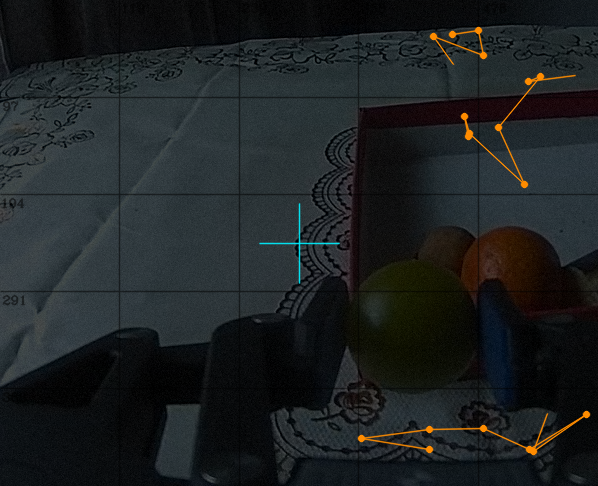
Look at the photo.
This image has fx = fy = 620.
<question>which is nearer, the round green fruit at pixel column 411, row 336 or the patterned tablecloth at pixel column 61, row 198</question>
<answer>The round green fruit</answer>
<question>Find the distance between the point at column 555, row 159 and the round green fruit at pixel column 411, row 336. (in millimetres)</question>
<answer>Approx. 251 millimeters</answer>
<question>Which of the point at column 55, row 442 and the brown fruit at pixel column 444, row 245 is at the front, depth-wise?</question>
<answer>The point at column 55, row 442</answer>
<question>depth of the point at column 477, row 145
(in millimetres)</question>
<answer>Approx. 355 millimeters</answer>
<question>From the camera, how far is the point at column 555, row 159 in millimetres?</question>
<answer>Approx. 337 millimeters</answer>
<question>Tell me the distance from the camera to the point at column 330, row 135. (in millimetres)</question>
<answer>Approx. 412 millimeters</answer>
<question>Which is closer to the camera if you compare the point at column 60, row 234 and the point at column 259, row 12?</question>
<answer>The point at column 60, row 234</answer>
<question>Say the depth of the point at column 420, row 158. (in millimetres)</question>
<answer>Approx. 361 millimeters</answer>
